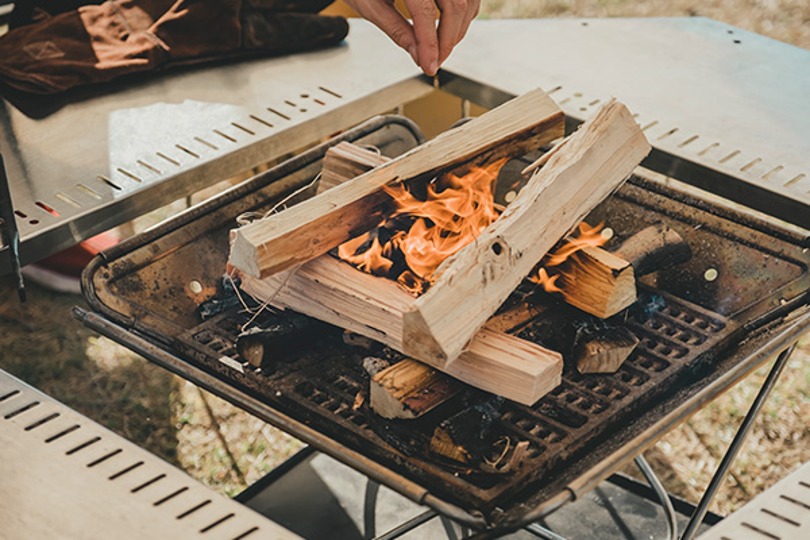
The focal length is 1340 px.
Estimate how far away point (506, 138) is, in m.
1.121
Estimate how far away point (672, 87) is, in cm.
135.1
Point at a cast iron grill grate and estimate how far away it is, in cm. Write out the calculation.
Location: (536, 424)
Edges: (200, 363), (731, 335)
Apparent size = √((731 − 200)² + (363 − 335)²) = 532 px
Actual size ≈ 39.5 cm
Depth = focal length × actual size ÷ apparent size = 1340 × 39.5 ÷ 532 = 99.5 cm
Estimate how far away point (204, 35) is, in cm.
137.5
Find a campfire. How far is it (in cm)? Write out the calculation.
Location: (446, 240)
Edges: (276, 305), (648, 147)
Apparent size = √((648 − 276)² + (305 − 147)²) = 404 px
Actual size ≈ 31.4 cm
Depth = focal length × actual size ÷ apparent size = 1340 × 31.4 ÷ 404 = 104.1 cm
